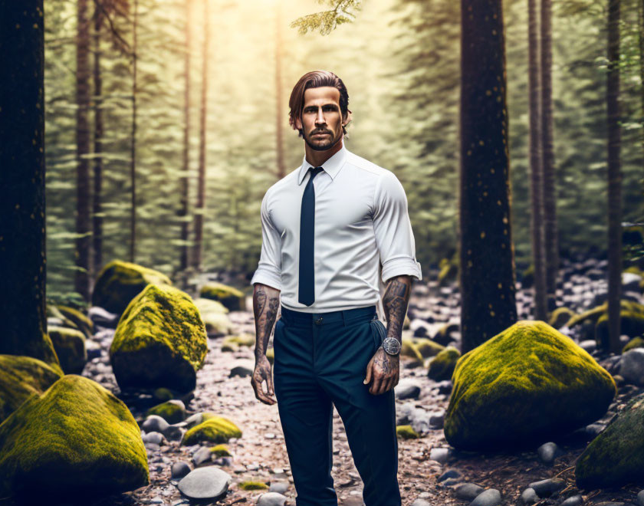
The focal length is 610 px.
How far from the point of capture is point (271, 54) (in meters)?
29.5

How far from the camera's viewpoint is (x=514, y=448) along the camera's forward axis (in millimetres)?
5912

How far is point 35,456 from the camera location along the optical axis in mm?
5110

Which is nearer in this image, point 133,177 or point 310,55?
point 133,177

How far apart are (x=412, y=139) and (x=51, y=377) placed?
57.2ft

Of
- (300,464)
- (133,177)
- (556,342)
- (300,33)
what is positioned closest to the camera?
(300,464)

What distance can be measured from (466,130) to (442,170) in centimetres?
1542

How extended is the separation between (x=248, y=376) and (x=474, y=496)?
4.75 meters

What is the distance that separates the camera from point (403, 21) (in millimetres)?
19905

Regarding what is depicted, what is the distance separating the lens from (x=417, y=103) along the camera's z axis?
2171 cm

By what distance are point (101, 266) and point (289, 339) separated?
1797cm

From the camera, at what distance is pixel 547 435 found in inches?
229

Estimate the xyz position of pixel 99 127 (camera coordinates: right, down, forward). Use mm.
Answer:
(-6621, -3726, 17949)

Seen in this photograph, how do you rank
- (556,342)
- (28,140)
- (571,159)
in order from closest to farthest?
(556,342), (28,140), (571,159)

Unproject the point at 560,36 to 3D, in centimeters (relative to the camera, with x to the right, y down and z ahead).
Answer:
(929, -843, 2360)

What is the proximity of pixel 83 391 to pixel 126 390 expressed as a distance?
2.37 m

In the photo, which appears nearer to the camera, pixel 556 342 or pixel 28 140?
pixel 556 342

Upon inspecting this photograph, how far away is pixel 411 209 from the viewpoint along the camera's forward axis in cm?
2447

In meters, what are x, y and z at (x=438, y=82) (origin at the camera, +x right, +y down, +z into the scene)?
(3.91, -5.75, 20.42)

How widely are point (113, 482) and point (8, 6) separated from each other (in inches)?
238

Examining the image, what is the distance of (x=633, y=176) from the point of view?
776 inches

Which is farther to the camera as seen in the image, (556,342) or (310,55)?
(310,55)

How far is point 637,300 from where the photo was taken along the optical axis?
13.7m
